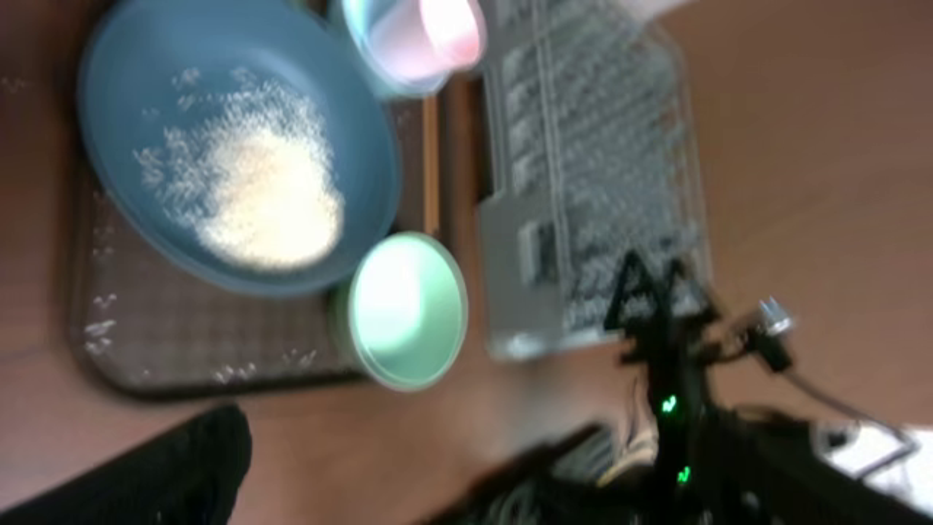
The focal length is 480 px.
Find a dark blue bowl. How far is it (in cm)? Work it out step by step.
Position in the image: (164, 37)
Edges: (86, 148), (395, 148)
Size in the image = 395 - 86 = 309 px
Real size ~ 20.3 cm
Depth = focal length * real size / size in the image = 480 * 20.3 / 309 = 31.5 cm
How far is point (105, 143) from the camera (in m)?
0.266
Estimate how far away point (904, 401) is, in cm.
72.6
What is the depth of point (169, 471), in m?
0.072
